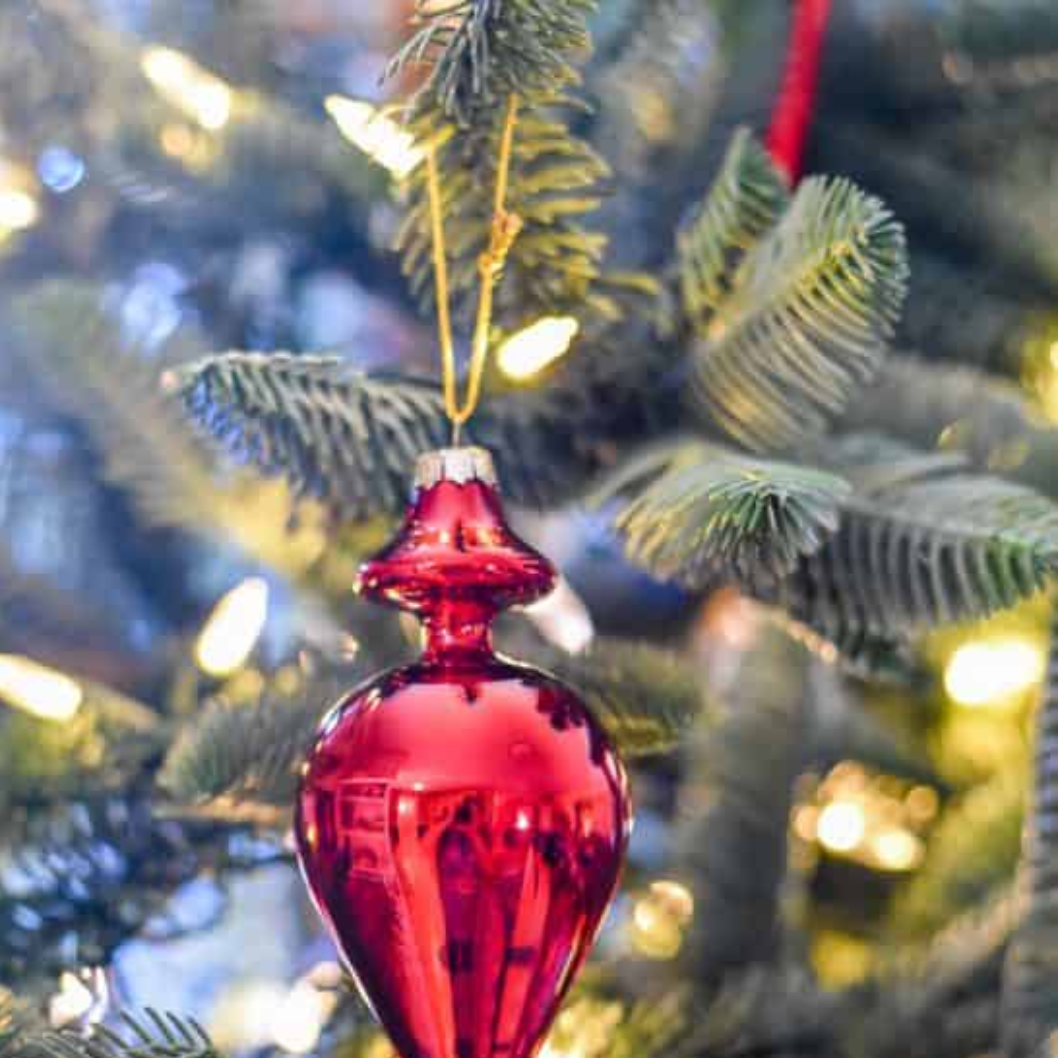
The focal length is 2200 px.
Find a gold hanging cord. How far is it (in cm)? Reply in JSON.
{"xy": [485, 268], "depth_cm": 37.3}
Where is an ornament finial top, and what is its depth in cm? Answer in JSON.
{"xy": [454, 466], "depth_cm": 36.4}
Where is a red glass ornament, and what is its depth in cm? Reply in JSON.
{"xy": [460, 843], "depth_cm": 34.0}
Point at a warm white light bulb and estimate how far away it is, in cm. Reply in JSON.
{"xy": [30, 686], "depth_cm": 44.7}
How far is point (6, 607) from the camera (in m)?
0.492
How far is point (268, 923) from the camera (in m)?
0.503
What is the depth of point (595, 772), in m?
0.351
